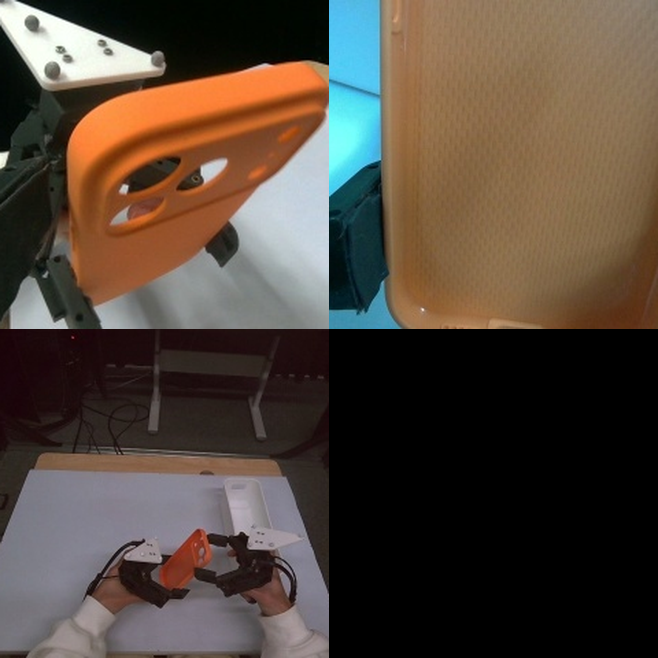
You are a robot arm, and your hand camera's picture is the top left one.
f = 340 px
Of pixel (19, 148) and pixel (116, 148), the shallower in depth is pixel (116, 148).
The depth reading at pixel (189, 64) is forty-nine inches.
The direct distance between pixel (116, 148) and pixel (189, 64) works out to forty-eight inches.
